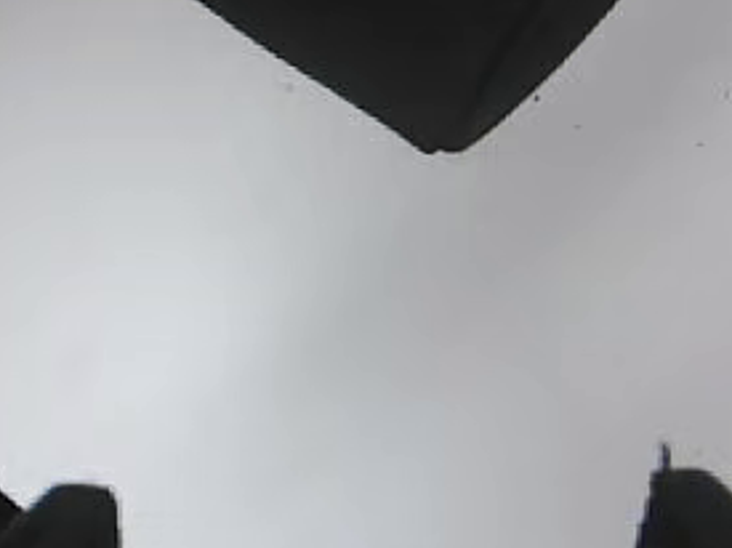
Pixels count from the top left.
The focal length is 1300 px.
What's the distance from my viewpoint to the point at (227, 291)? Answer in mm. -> Looks like 367 millimetres.
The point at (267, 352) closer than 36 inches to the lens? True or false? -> true
